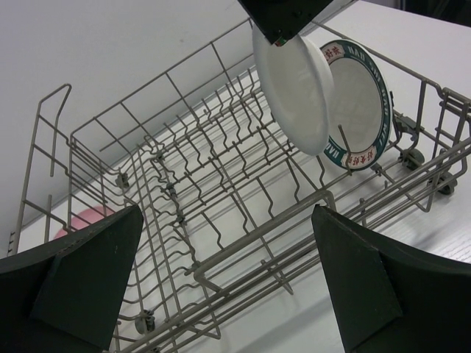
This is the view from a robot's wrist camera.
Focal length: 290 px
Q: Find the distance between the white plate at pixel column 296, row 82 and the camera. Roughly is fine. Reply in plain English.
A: Estimated at 36 centimetres.
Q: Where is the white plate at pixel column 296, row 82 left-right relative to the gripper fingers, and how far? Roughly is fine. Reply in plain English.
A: Something like 8 centimetres to the right.
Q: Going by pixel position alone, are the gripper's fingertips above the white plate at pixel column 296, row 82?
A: No.
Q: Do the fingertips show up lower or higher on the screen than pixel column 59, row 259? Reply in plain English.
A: The fingertips are higher in the image.
